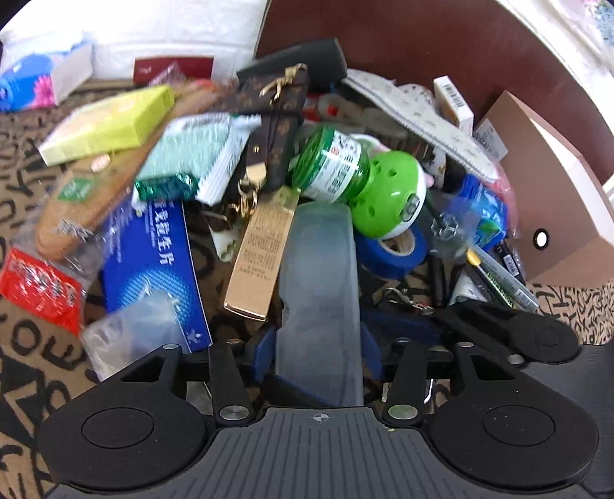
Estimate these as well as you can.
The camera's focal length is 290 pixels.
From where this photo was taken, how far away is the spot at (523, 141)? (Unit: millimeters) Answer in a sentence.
In camera coordinates, the spot at (523, 141) has a depth of 287 millimeters.
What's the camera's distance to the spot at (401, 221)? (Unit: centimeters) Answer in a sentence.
Relative to the camera, the spot at (401, 221) sits at a depth of 16.5 centimeters.
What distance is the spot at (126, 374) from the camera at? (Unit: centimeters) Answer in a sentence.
The depth of the spot at (126, 374) is 6.9 centimeters.
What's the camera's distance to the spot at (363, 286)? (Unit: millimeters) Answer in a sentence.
From the viewpoint of this photo, the spot at (363, 286) is 205 millimeters away.
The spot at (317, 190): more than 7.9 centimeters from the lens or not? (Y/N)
Y
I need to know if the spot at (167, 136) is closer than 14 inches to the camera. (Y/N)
Y
